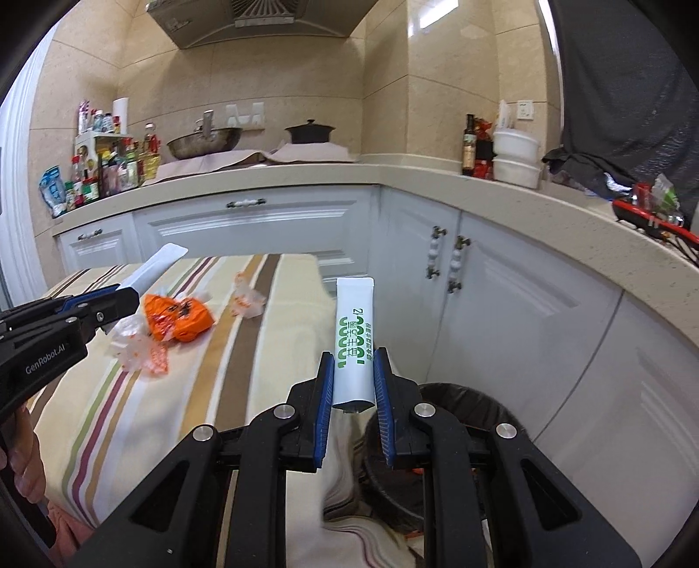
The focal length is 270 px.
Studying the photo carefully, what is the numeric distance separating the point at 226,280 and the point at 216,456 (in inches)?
16.03

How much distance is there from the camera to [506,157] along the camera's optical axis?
70.4 cm

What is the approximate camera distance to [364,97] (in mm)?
1074

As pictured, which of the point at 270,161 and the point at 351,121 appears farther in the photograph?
the point at 351,121

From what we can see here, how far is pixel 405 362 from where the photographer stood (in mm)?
799

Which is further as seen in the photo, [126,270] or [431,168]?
[431,168]

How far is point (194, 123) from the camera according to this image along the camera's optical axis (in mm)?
918

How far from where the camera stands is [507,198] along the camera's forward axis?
12.53 inches

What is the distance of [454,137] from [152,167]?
3.955 ft

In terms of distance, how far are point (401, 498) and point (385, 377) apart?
1.014ft

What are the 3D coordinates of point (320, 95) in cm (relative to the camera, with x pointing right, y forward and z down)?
(-16.3, 104.3, -96.7)

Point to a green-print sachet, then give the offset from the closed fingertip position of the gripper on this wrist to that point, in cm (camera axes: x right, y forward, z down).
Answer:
(354,341), offset (-0.1, 0.0, -1.4)

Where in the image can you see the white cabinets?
(502, 284)

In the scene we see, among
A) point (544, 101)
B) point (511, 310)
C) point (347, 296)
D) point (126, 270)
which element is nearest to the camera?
point (347, 296)

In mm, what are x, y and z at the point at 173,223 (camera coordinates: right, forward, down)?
(-542, 658, -214)

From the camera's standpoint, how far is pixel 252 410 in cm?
20.0

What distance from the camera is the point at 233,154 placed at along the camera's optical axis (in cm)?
70.6

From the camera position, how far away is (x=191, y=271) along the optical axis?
454 mm

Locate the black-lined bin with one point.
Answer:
[472, 406]

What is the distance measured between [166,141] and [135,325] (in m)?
1.211
